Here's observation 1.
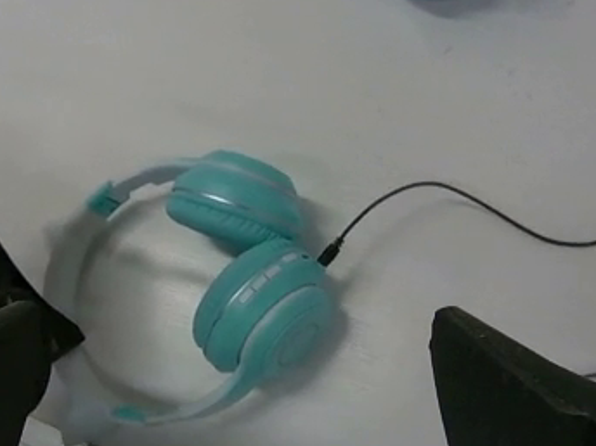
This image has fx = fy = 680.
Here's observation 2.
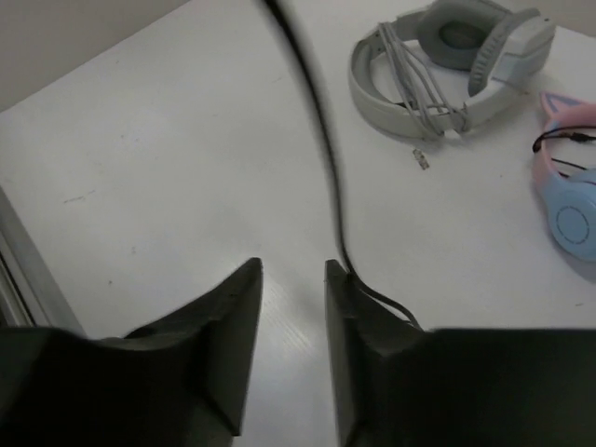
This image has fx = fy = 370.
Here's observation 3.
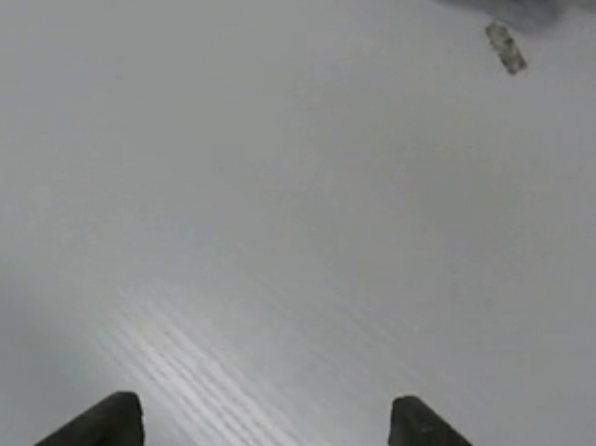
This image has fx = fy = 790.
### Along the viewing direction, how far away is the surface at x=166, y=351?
Approximately 306 millimetres.

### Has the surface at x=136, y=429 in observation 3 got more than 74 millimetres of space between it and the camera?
Yes.

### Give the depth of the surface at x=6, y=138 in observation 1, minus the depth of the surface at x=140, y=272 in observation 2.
171 millimetres.

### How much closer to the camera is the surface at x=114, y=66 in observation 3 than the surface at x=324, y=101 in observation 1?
109 millimetres.

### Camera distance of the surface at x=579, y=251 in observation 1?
Approximately 427 millimetres.

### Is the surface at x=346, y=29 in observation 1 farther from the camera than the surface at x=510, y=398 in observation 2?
Yes.

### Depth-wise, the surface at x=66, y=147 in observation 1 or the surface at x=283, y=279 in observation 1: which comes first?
The surface at x=283, y=279 in observation 1.

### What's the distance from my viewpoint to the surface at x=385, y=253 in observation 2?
Approximately 360 millimetres.

